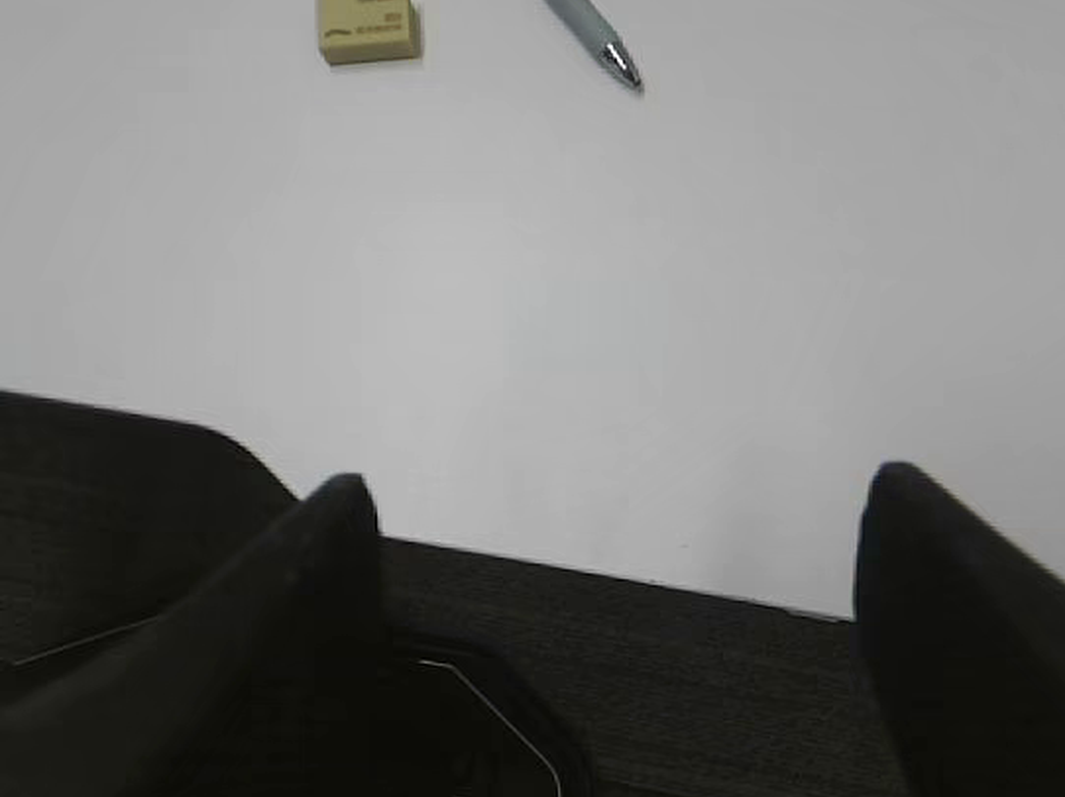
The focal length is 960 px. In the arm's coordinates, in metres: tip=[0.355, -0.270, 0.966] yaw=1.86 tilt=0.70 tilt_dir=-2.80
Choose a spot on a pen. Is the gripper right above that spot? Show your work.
Pen: pixel (586, 26)
Going straight down, the gripper lands at: (638, 582)
Gap right in the image ≈ -0.015 m
Gap up in the image ≈ 0.187 m
Image right, in the arm's axes = (cos(yaw), sin(yaw)) = (cos(1.86), sin(1.86)) = (-0.285, 0.958)
Image up, in the arm's axes = (-sin(yaw), cos(yaw)) = (-0.958, -0.285)
Move = gap right * image right + gap up * image up = -0.015 * (-0.285, 0.958) + 0.187 * (-0.958, -0.285) = (-0.175, -0.068) m
Goal = tip + move = (0.355, -0.270) + (-0.175, -0.068) = (0.180, -0.338) m
Distance to move = sqrt((-0.175)^2 + (-0.068)^2) = 0.188 m
Lined up (within 0.02 m)? 0.188 >= 0.02, so no
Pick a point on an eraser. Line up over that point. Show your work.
Eraser: pixel (368, 26)
Going straight down, the gripper lands at: (638, 582)
Gap right in the image ≈ -0.090 m
Gap up in the image ≈ 0.186 m
Image right, in the arm's axes = (cos(yaw), sin(yaw)) = (cos(1.86), sin(1.86)) = (-0.285, 0.958)
Image up, in the arm's axes = (-sin(yaw), cos(yaw)) = (-0.958, -0.285)
Move = gap right * image right + gap up * image up = -0.090 * (-0.285, 0.958) + 0.186 * (-0.958, -0.285) = (-0.153, -0.139) m
Goal = tip + move = (0.355, -0.270) + (-0.153, -0.139) = (0.202, -0.409) m
Distance to move = sqrt((-0.153)^2 + (-0.139)^2) = 0.207 m
Lined up to begin with (within 0.02 m)? 0.207 >= 0.02, so no
